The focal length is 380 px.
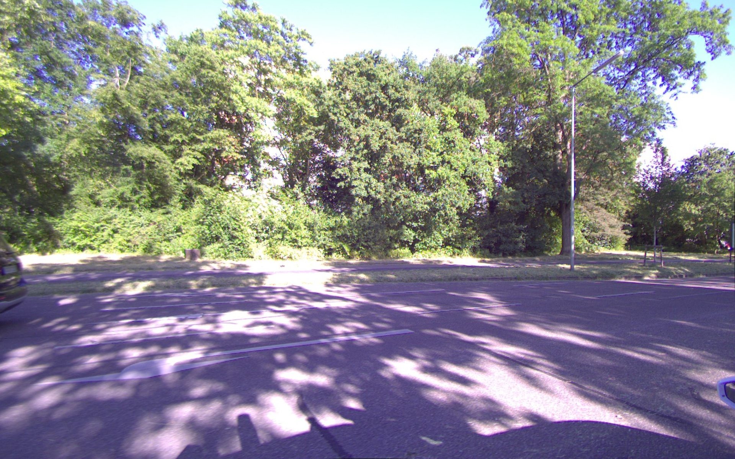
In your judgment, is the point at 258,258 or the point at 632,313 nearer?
the point at 632,313

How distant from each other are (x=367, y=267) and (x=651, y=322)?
423 inches

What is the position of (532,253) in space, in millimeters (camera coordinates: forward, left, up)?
(27994, -12017, -1510)

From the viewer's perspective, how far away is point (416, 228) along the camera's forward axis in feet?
78.3

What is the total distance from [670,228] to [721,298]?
59393 millimetres

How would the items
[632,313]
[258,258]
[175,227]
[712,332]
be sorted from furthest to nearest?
[175,227] > [258,258] > [632,313] > [712,332]

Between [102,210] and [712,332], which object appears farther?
[102,210]

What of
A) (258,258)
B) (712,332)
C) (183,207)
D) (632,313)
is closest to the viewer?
(712,332)

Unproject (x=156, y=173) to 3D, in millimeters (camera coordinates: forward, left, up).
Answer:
(22409, 12714, 3373)

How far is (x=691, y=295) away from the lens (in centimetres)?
1000

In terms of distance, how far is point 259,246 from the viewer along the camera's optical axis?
20045 millimetres

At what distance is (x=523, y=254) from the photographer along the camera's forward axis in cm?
2497

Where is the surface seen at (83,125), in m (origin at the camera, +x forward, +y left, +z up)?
(20.55, 15.64, 5.61)

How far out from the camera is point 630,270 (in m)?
18.0

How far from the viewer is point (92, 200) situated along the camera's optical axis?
76.1 feet

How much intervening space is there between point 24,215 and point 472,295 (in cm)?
2231

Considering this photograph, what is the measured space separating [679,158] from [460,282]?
58663 mm

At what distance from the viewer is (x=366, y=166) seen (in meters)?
23.4

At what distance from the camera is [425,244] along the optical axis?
80.6 ft

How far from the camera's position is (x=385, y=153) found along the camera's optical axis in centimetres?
2053

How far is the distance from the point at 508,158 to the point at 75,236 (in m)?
26.0

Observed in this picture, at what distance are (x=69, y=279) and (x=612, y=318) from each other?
13.8 meters
